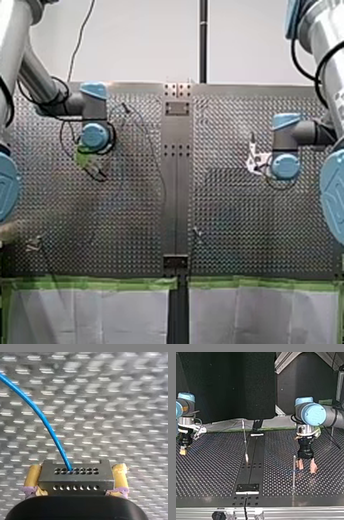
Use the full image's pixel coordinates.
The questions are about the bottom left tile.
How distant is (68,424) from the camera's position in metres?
0.215

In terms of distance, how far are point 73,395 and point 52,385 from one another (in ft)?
0.071

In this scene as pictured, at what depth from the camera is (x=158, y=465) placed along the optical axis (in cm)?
26.2

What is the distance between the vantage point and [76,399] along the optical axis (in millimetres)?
200

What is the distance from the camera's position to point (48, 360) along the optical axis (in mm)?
177

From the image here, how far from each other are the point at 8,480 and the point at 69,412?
119mm

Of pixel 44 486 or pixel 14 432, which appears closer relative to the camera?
pixel 44 486

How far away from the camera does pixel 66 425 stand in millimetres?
216

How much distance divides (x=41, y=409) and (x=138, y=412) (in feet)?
0.318

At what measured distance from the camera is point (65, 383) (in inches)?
7.48

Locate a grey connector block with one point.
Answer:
(76,481)

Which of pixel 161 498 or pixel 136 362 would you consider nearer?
pixel 136 362

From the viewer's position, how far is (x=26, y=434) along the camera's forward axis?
0.714 feet

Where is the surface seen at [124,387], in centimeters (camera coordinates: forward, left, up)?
(19.8, -3.7, 4.5)

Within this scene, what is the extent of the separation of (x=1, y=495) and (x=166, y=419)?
8.62 inches

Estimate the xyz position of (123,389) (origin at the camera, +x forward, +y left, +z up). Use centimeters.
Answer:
(19.9, -3.7, 4.3)

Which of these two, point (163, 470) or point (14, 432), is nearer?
point (14, 432)

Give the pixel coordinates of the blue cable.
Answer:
(30, 401)

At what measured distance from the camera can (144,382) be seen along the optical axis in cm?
19.7
